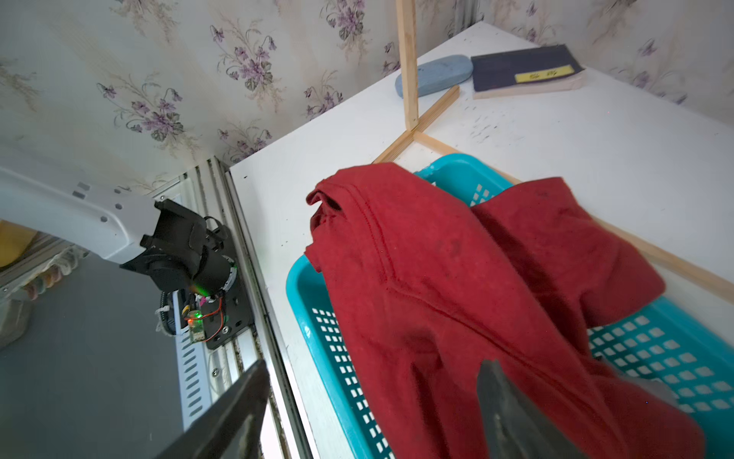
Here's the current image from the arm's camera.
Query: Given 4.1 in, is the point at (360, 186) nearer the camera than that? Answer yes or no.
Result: no
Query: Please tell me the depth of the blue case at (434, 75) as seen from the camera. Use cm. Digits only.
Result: 53.6
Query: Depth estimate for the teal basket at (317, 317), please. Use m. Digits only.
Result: 0.269
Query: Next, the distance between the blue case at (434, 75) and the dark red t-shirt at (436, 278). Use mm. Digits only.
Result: 495
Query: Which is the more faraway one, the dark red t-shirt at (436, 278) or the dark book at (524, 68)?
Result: dark book
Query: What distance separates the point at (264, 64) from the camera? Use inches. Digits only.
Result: 21.3
